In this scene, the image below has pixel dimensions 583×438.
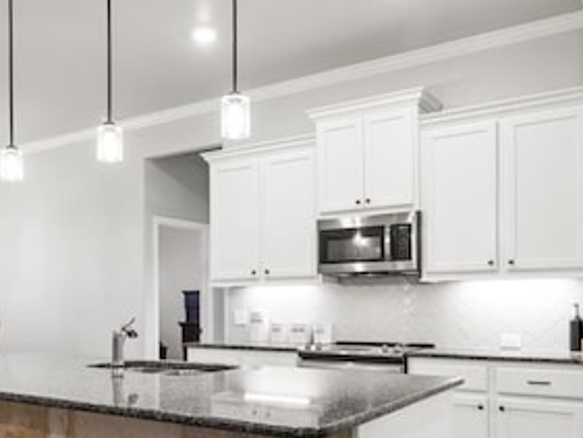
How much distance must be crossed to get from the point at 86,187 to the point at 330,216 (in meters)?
3.01

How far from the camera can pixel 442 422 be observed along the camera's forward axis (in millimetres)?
2487

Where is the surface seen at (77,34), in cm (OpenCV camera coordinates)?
(-141, -119, 437)

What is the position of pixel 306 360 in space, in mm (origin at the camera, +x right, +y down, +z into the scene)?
(92, 968, 4380)

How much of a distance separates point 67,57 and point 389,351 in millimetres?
3059

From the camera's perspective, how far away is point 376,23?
14.3ft

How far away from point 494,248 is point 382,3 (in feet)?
5.35

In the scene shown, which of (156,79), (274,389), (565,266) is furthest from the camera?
(156,79)

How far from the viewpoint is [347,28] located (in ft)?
14.5

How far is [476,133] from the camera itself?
4337mm

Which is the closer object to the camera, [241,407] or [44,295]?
[241,407]

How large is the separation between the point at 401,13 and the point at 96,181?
3.59 m

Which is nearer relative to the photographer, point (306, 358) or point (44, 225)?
point (306, 358)

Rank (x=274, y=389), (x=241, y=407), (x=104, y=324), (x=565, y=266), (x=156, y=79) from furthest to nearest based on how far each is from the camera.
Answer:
(x=104, y=324)
(x=156, y=79)
(x=565, y=266)
(x=274, y=389)
(x=241, y=407)

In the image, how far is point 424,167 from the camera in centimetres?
448

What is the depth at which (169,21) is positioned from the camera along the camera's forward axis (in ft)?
13.9

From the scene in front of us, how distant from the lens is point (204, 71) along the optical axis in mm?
5119

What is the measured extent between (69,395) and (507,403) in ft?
8.87

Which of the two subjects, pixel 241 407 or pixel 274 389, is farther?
pixel 274 389

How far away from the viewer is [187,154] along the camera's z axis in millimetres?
6638

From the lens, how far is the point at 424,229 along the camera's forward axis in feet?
14.6

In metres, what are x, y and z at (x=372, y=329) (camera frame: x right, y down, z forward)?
(0.60, 0.84, 4.91)

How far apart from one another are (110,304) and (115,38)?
109 inches
